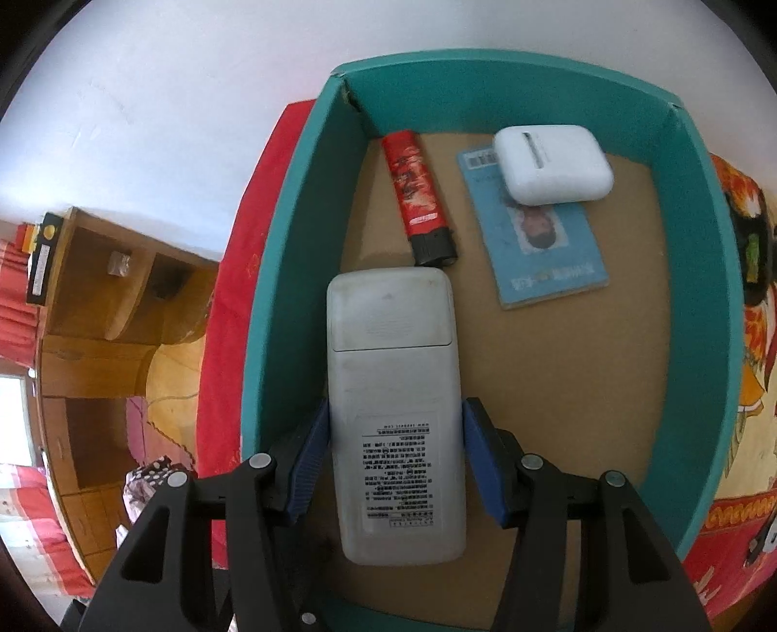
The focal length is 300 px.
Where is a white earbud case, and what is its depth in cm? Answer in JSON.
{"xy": [554, 162], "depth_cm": 10.1}
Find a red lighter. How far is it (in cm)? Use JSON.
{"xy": [417, 194], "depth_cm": 12.8}
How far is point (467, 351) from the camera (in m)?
0.13
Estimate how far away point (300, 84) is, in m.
0.15
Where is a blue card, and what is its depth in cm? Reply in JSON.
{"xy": [554, 253], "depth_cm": 11.8}
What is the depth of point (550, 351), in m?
0.12
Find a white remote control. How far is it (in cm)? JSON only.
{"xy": [391, 389], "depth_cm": 10.7}
